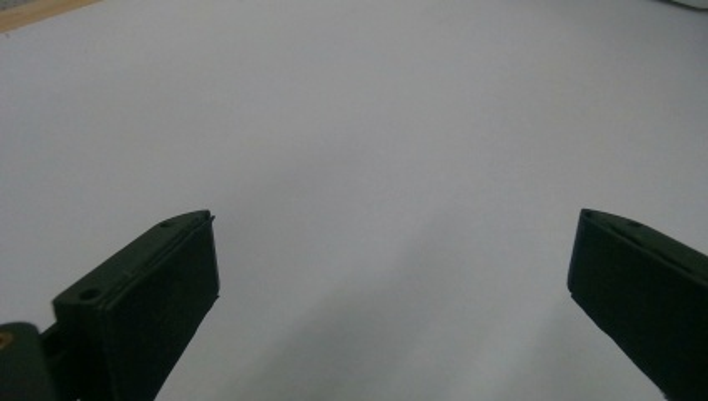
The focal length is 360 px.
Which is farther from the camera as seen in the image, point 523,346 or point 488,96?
point 488,96

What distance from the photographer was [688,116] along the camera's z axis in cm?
21.3

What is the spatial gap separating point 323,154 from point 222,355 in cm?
10.7

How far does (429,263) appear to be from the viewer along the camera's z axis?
157mm

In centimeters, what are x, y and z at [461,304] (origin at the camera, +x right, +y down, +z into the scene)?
(4.3, 4.2, 14.6)

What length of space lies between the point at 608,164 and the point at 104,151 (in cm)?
27.2

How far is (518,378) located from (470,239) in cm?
5.8

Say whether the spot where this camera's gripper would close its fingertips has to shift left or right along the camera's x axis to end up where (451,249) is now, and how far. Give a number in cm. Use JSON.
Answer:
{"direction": "right", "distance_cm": 3.4}

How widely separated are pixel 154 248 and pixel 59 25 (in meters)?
0.313

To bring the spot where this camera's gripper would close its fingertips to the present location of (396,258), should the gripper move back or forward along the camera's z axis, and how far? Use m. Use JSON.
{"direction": "forward", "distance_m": 0.045}

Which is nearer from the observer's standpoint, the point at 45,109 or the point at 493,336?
the point at 493,336

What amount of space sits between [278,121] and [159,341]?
162 millimetres

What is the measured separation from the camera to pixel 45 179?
0.185 metres

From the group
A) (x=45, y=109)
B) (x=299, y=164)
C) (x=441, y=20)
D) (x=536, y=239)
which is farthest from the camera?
(x=441, y=20)

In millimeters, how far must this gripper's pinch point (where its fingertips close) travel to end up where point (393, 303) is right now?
47

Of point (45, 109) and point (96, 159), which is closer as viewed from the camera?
point (96, 159)

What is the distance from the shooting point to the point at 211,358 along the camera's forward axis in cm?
13.3

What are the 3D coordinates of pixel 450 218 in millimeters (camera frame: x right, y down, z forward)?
(45, 8, 171)

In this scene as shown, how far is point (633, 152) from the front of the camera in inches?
7.72

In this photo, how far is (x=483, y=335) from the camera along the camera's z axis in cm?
13.8

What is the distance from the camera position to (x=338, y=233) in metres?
0.166

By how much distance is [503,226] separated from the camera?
0.551 feet

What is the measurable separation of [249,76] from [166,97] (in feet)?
0.174

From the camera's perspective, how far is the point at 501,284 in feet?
0.495

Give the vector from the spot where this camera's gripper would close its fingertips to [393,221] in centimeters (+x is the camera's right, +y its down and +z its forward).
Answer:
(0.9, 0.2, 5.6)

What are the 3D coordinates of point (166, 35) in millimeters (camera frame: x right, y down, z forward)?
(-140, -122, 267)

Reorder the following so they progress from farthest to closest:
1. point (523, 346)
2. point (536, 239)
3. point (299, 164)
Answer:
point (299, 164) > point (536, 239) > point (523, 346)
